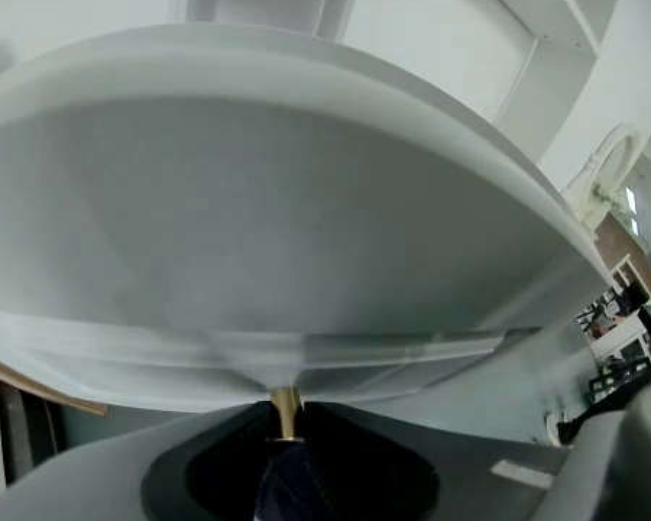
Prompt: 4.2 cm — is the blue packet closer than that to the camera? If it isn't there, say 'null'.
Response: null

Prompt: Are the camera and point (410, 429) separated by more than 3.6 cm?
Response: yep

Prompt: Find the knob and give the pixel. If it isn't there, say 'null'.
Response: (284, 408)

